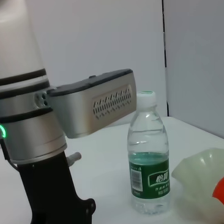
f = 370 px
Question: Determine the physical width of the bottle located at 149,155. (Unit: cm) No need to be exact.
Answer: It measures about 6 centimetres.

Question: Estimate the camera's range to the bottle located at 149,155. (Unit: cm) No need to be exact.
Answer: Maybe 52 centimetres.

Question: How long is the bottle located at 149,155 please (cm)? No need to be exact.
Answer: It's 18 centimetres long.

